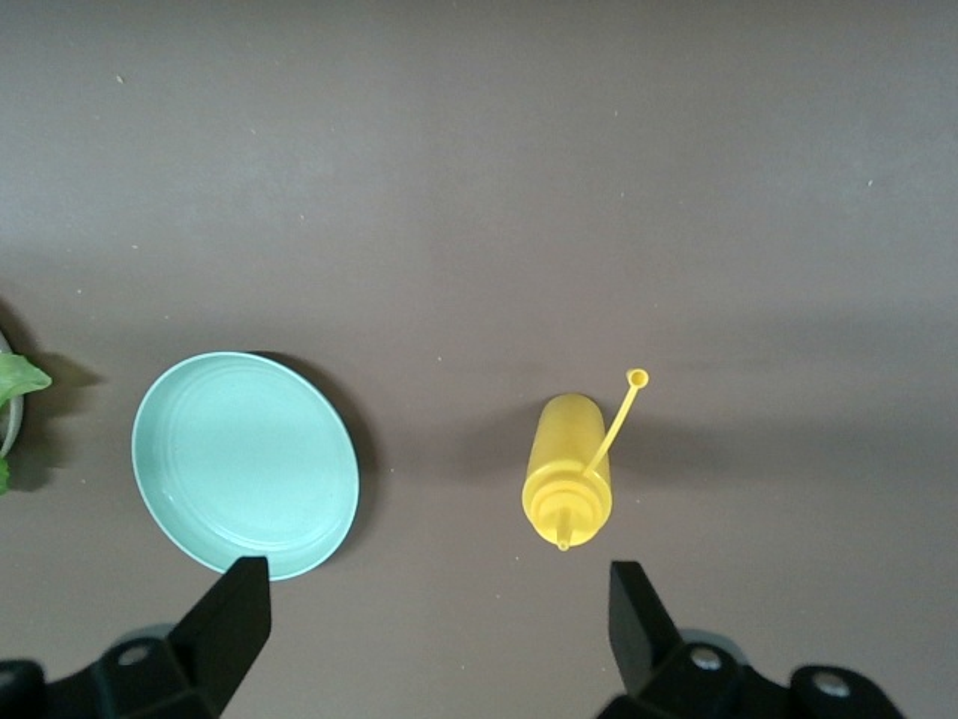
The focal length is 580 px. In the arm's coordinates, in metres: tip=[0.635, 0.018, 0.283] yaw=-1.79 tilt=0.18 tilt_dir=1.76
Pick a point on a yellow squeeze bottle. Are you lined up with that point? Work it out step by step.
Yellow squeeze bottle: pixel (566, 493)
Spot straight below the gripper: (525, 371)
Gap right in the picture ~ 0.033 m
Gap up in the picture ~ -0.034 m
Picture right, in the arm's axes = (cos(yaw), sin(yaw)) = (cos(-1.79), sin(-1.79)) = (-0.217, -0.976)
Picture up, in the arm's axes = (-sin(yaw), cos(yaw)) = (0.976, -0.217)
Move = gap right * picture right + gap up * picture up = 0.033 * (-0.217, -0.976) + (-0.034) * (0.976, -0.217) = (-0.040, -0.025) m
Target = tip + move = (0.635, 0.018) + (-0.040, -0.025) = (0.595, -0.007) m
Distance to move = sqrt((-0.040)**2 + (-0.025)**2) = 0.047 m
Lined up (within 0.02 m)? 0.047 >= 0.02, so no
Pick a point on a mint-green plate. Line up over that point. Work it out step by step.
Mint-green plate: pixel (244, 457)
Spot straight below the gripper: (525, 371)
Gap right in the picture ~ -0.238 m
Gap up in the picture ~ -0.079 m
Picture right, in the arm's axes = (cos(yaw), sin(yaw)) = (cos(-1.79), sin(-1.79)) = (-0.217, -0.976)
Picture up, in the arm's axes = (-sin(yaw), cos(yaw)) = (0.976, -0.217)
Move = gap right * picture right + gap up * picture up = -0.238 * (-0.217, -0.976) + (-0.079) * (0.976, -0.217) = (-0.025, 0.249) m
Target = tip + move = (0.635, 0.018) + (-0.025, 0.249) = (0.610, 0.267) m
Distance to move = sqrt((-0.025)**2 + 0.249**2) = 0.250 m
Lined up before the move (within 0.02 m)? 0.250 >= 0.02, so no
